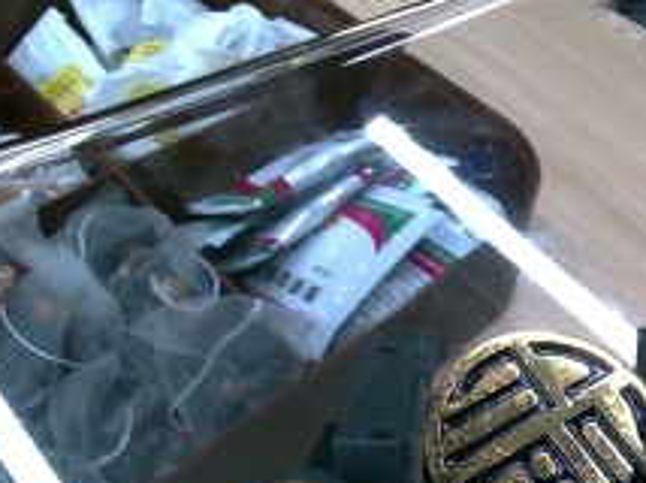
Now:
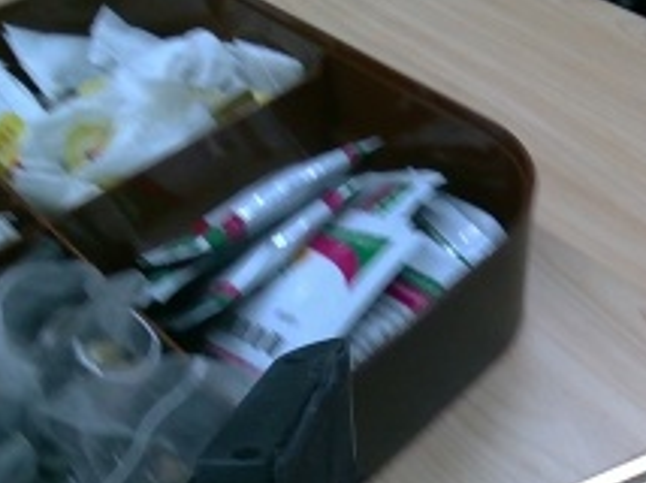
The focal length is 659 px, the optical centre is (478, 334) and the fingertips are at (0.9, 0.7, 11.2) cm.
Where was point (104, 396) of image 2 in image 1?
[175, 324]
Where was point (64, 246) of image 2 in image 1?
[133, 193]
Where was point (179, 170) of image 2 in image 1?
[226, 133]
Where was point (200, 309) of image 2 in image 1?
[246, 256]
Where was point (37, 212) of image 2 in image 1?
[106, 161]
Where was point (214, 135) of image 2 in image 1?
[259, 105]
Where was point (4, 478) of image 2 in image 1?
[100, 383]
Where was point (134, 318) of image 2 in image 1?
[199, 262]
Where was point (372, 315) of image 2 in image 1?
[394, 276]
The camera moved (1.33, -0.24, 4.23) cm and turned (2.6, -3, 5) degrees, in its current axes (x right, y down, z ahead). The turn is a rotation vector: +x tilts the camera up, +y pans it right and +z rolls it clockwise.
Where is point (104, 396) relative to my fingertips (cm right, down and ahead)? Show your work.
Same point in image 1: (175, 324)
Lens distortion: small
Without the rotation = (175, 324) rotated by (-2.6, 3, -5) degrees = (217, 378)
Disparity in x = 217 − 104 = 113 px
Pixels from centre = 217 − 478 = -261 px
Depth = (focal length × move right − pixels from centre × move ahead) / disparity = (659 × 1.33 − (-261) × 4.23) / 113 = (876.47 − (-1104.03)) / 113 = 1980.5 / 113 = 17.5 cm
Right of the camera = (x − centre x) × depth / focal length = (104 − 478) × 17.5 / 659 = -9.9 cm
Down from the camera = (y − centre y) × depth / focal length = (396 − 334) × 17.5 / 659 = 1.6 cm
Offset = (right, down, depth) − fingertips = (-9.9, 1.6, 17.5) − (0.9, 0.7, 11.2) = (-10.8, 0.9, 6.3) cm
Between the fingers? no
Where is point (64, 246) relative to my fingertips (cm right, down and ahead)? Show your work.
Same point in image 1: (133, 193)
Lens distortion: small
Without the rotation = (133, 193) rotated by (-2.6, 3, -5) degrees = (169, 255)
Disparity in x = 169 − 64 = 105 px
Pixels from centre = 169 − 478 = -309 px
Depth = (focal length × move right − pixels from centre × move ahead) / disparity = (659 × 1.33 − (-309) × 4.23) / 105 = (876.47 − (-1307.07)) / 105 = 2183.54 / 105 = 20.8 cm
Right of the camera ≈ -13.2 cm
Down from the camera ≈ -2.8 cm
Offset = (right, down, depth) − fingertips = (-13.2, -2.8, 20.8) − (0.9, 0.7, 11.2) = (-14.1, -3.5, 9.6) cm
Between the fingers? no
